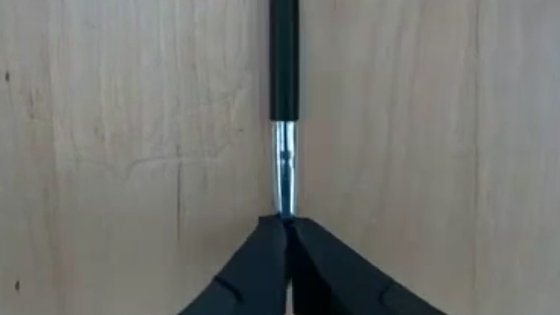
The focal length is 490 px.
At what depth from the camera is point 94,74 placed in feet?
0.261

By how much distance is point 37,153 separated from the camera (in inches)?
3.18

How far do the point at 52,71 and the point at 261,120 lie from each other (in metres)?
0.036

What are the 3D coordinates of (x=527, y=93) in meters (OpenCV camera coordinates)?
(0.042, -0.011, 0.086)

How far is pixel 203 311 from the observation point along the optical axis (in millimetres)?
65

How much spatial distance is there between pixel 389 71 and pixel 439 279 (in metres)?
0.038

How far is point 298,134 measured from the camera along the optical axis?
3.33 inches

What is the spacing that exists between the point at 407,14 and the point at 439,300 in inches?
2.01

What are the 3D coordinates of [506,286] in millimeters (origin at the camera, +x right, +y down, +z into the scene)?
(41, 23, 92)

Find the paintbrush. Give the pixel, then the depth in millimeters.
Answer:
[282,14], 81 millimeters

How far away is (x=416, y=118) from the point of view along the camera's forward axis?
8.5cm

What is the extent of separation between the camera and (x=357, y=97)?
84mm

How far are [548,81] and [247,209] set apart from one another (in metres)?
0.056

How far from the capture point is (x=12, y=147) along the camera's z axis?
3.16 inches

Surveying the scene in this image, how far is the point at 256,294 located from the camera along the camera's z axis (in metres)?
0.069
